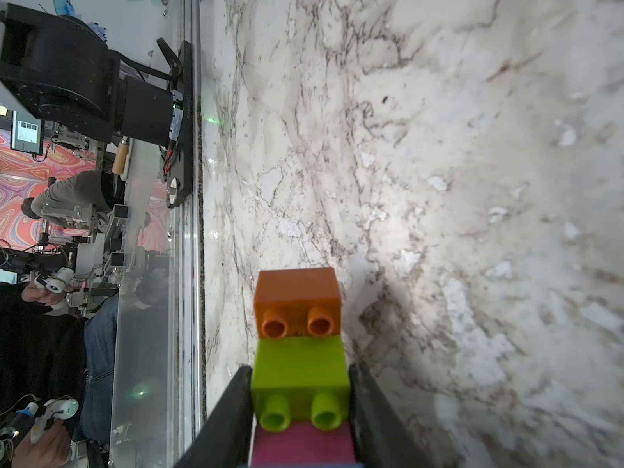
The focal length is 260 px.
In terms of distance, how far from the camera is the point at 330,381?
8.0 centimetres

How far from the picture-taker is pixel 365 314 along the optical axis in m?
0.114

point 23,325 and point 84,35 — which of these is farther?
point 23,325

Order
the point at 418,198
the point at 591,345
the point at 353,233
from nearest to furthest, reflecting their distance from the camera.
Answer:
the point at 591,345 < the point at 418,198 < the point at 353,233

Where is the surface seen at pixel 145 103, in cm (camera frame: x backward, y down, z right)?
(-28.4, -13.9, -18.9)

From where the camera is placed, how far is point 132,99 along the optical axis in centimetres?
27.6

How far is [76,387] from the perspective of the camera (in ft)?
2.521

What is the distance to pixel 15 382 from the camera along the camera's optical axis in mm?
693

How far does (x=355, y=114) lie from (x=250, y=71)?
132 millimetres

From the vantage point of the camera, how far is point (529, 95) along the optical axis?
0.080 metres

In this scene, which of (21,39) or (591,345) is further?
(21,39)

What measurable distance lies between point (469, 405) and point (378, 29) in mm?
141

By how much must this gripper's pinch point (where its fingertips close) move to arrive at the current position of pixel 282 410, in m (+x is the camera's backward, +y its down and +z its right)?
(0.019, -0.002, -0.003)

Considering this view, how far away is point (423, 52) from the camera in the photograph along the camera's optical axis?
0.104 m

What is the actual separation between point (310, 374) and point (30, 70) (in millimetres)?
318

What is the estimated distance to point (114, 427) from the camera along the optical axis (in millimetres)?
556

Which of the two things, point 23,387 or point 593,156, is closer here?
point 593,156

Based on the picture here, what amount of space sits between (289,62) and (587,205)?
163 millimetres

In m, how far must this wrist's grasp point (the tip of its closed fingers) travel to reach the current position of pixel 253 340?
0.090

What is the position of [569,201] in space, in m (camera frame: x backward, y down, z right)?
(-0.072, -0.008, 0.066)

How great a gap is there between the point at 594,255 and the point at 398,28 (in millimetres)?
101

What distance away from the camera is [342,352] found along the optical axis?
0.089m

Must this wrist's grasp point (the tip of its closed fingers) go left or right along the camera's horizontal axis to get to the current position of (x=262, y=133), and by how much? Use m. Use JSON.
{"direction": "left", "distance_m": 0.031}

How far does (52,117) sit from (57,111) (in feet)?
0.044

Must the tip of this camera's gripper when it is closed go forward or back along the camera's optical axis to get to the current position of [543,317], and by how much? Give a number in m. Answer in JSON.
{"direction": "back", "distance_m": 0.021}

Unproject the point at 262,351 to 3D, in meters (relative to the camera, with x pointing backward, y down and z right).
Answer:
(-0.088, 0.037, -0.017)

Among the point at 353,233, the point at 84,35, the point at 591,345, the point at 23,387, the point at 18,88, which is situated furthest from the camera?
the point at 23,387
